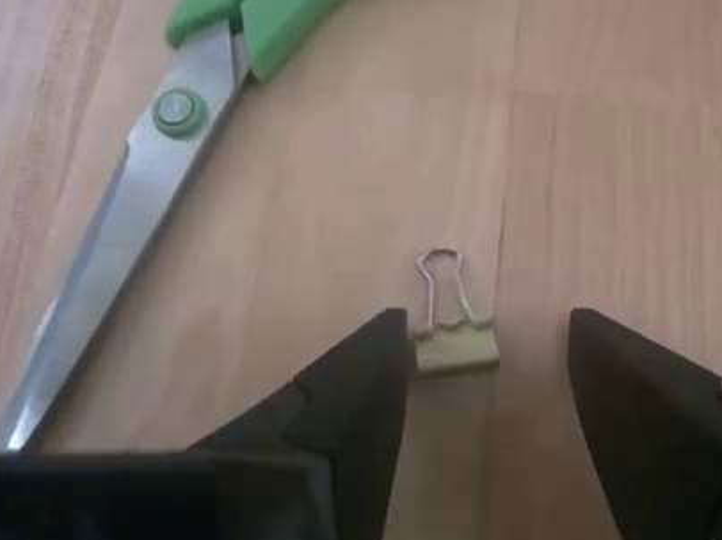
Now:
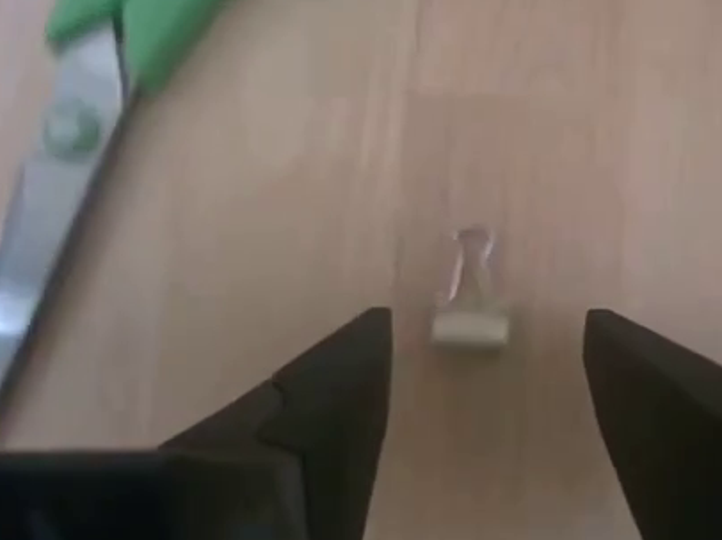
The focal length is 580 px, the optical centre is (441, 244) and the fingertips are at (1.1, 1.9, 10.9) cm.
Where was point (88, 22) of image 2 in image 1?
[207, 17]
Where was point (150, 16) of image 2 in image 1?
[267, 9]
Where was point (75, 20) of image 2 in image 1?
[196, 15]
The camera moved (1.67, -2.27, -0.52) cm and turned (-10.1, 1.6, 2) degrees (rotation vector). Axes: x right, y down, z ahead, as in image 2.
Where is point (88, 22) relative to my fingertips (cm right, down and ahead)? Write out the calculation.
Match in image 1: (207, 17)
Lens distortion: small
Corrected for the turn = (207, 17) rotated by (10.1, -1.6, -2) degrees = (155, -105)
Disparity in y = -105 - 22 = -127 px
Pixels from centre = -105 - 244 = -349 px
Depth = (focal length · move down - pixels from centre · move ahead) / disparity = (580 · (-2.27) - (-349) · (-0.52)) / (-127) = (-1316.6 - 181.48) / (-127) = -1498.08 / (-127) = 11.8 cm
Right of the camera = (x - centre x) · depth / focal length = (88 - 441) · 11.8 / 580 = -7.2 cm
Down from the camera = (y - centre y) · depth / focal length = (22 - 244) · 11.8 / 580 = -4.5 cm
From the fingertips = (right, down, depth) - fingertips = (-7.2, -4.5, 11.8) - (1.1, 1.9, 10.9) = (-8.3, -6.4, 0.9) cm
Would closing now pinch that exact spot? no
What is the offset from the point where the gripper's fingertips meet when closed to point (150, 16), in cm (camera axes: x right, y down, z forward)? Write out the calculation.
Match in image 1: (267, 9)
Lens distortion: small
Corrected for the turn = (267, 9) rotated by (10.1, -1.6, -2) degrees = (221, -116)
Disparity in y = -116 - 16 = -132 px
Pixels from centre = -116 - 244 = -360 px
Depth = (focal length · move down - pixels from centre · move ahead) / disparity = (580 · (-2.27) - (-360) · (-0.52)) / (-132) = (-1316.6 - 187.2) / (-132) = -1503.8 / (-132) = 11.4 cm
Right of the camera = (x - centre x) · depth / focal length = (150 - 441) · 11.4 / 580 = -5.7 cm
Down from the camera = (y - centre y) · depth / focal length = (16 - 244) · 11.4 / 580 = -4.5 cm
From the fingertips = (right, down, depth) - fingertips = (-5.7, -4.5, 11.4) - (1.1, 1.9, 10.9) = (-6.8, -6.4, 0.5) cm
Would closing now pinch that exact spot? no
